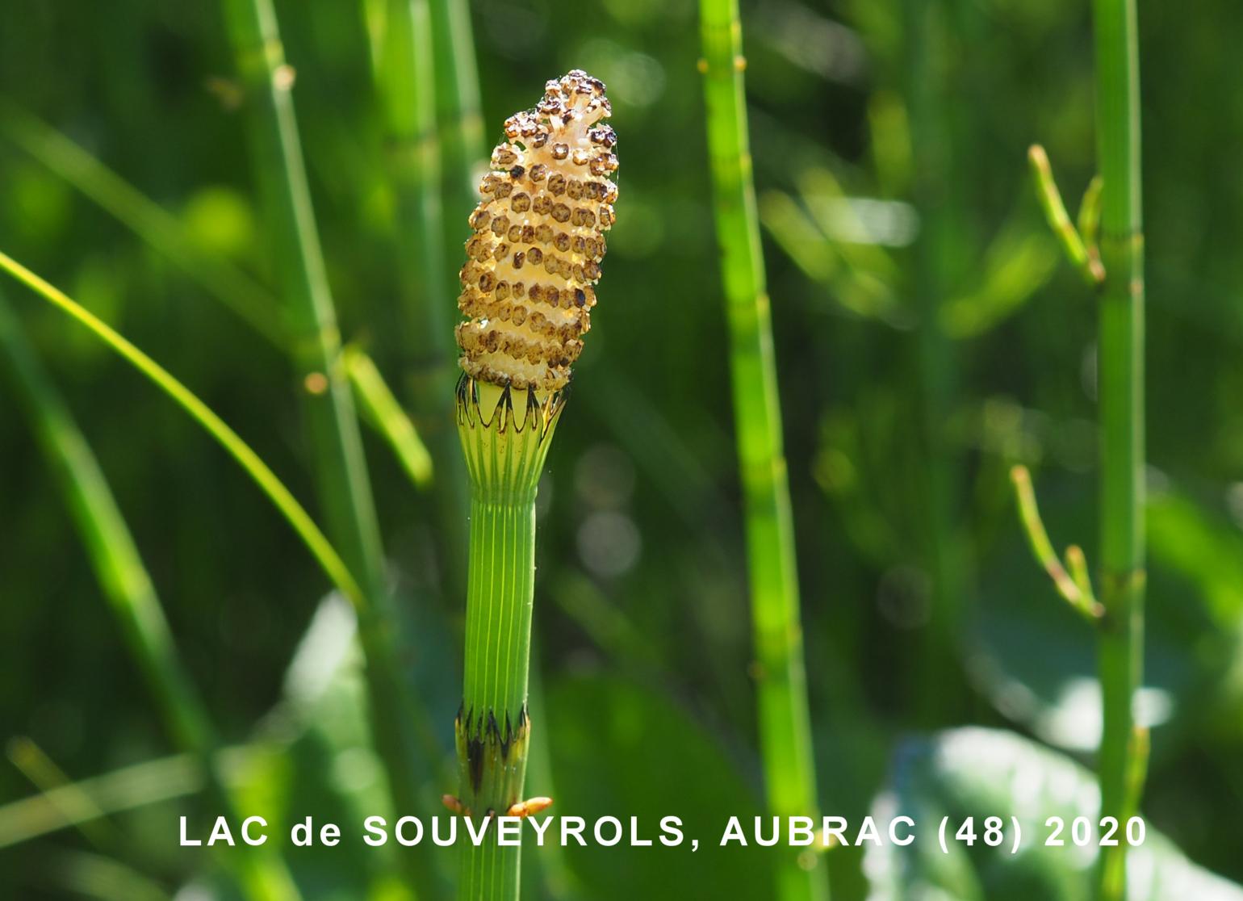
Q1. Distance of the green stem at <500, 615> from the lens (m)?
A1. Around 0.138 m.

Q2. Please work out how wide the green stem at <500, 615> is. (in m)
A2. Around 0.004 m.

